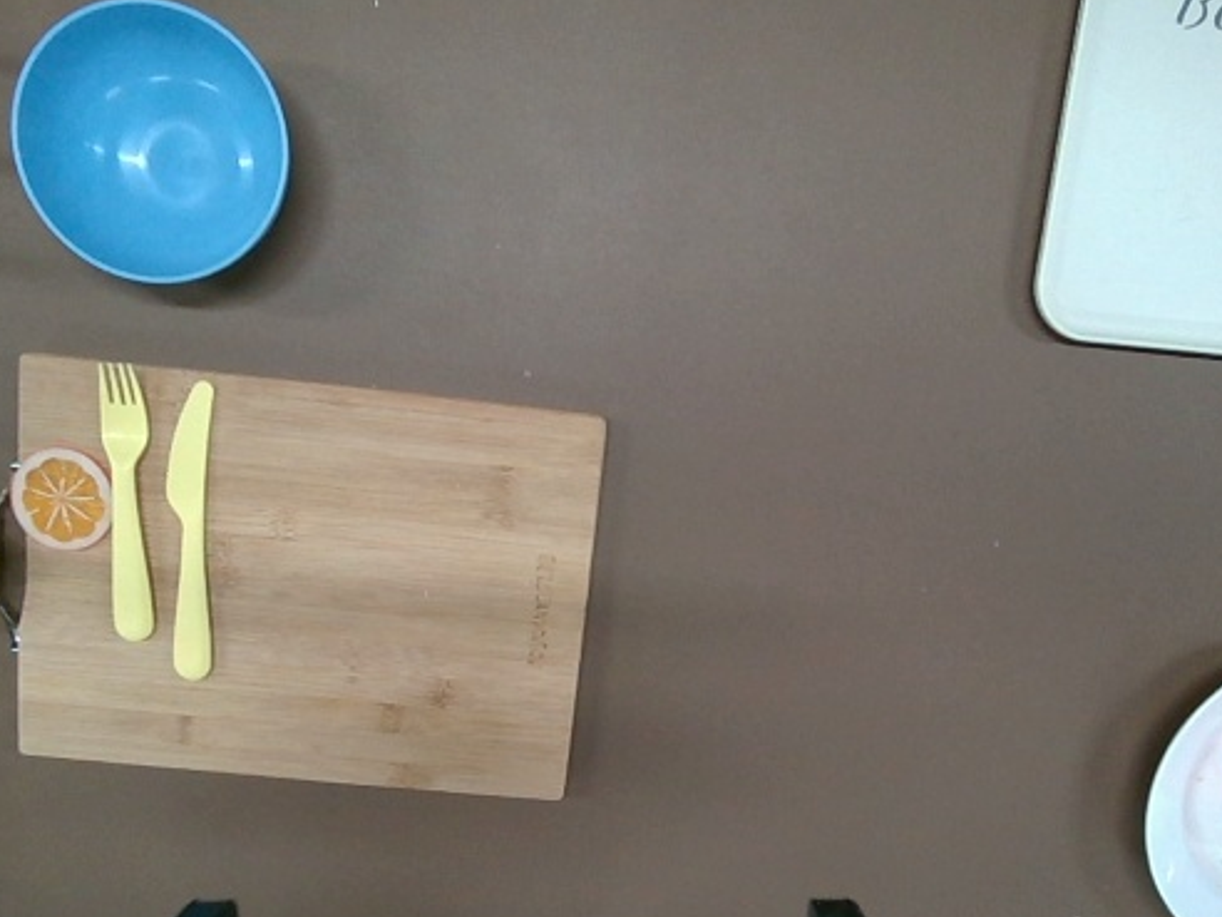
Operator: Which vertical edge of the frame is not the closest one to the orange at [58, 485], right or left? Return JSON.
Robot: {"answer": "right"}
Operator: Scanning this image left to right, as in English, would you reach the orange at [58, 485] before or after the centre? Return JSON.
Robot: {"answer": "before"}
